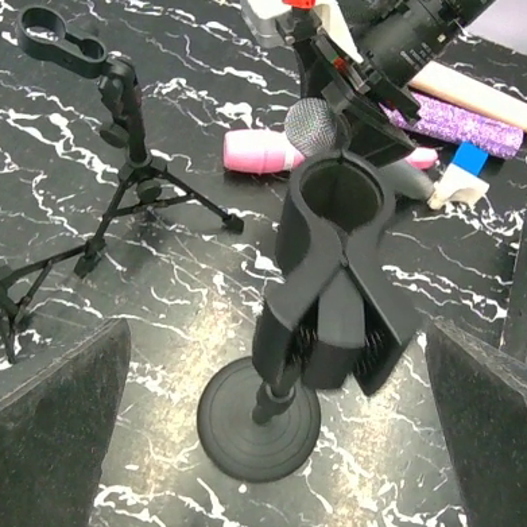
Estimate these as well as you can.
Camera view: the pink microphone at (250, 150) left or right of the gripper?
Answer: left
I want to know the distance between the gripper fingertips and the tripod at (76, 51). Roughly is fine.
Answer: about 28 cm
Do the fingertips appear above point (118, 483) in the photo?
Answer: yes
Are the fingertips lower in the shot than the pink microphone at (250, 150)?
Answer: yes
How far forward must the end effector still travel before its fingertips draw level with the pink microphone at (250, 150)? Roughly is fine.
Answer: about 35 cm
